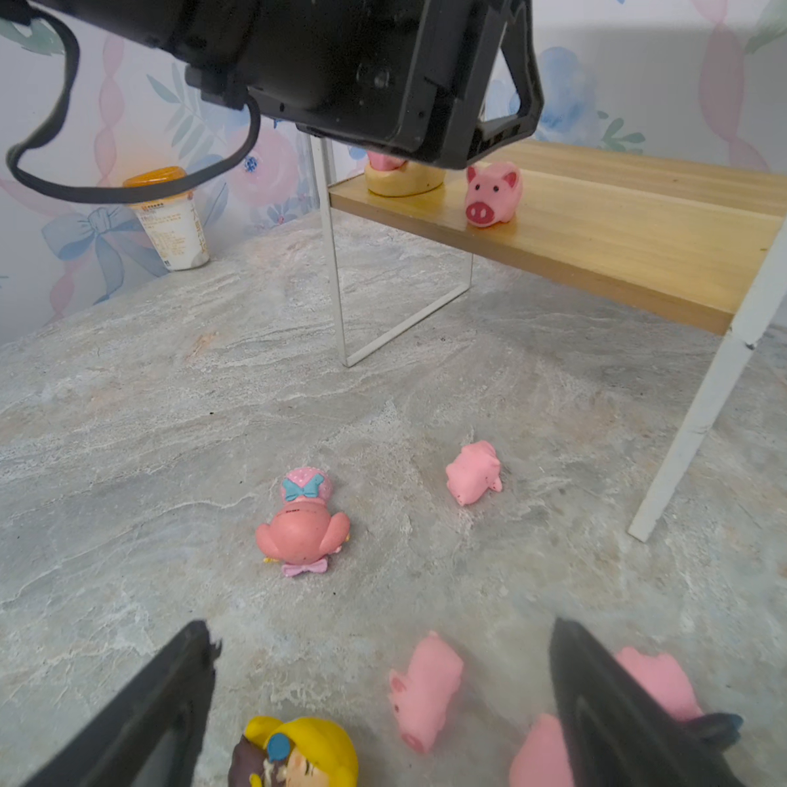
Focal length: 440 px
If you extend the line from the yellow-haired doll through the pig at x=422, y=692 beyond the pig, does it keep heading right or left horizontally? right
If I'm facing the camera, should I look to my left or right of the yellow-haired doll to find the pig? left
